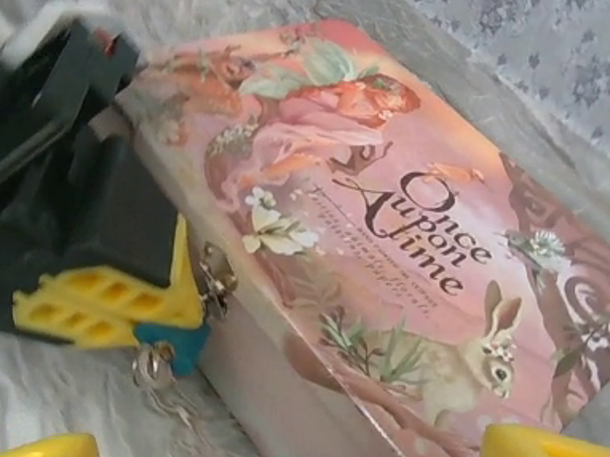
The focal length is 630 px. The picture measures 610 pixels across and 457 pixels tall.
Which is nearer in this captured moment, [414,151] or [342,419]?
[342,419]

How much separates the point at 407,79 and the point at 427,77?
197 mm

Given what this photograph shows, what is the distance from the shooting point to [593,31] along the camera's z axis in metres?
0.553

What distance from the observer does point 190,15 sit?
0.495m

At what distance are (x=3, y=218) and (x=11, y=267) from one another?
0.019 metres

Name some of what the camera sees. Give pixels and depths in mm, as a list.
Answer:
- padlock [171, 344]: 235 mm
- pink box [409, 258]: 261 mm
- small silvery key [150, 371]: 254 mm

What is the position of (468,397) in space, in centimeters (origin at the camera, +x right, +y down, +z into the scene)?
(5.8, 6.0, 22.3)

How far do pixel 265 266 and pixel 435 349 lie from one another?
0.070m

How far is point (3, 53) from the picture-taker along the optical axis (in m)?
0.212

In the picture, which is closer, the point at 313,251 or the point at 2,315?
the point at 2,315

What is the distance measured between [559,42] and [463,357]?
440 mm

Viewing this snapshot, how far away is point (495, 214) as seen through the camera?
0.984 feet

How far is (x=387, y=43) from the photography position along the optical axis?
562 millimetres

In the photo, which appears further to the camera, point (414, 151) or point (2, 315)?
point (414, 151)

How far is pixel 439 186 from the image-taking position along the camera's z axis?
0.301m

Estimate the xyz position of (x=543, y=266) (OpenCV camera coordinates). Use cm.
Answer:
(10.8, 1.7, 28.5)

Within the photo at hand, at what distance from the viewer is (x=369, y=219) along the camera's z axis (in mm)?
270

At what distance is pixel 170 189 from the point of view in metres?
0.253
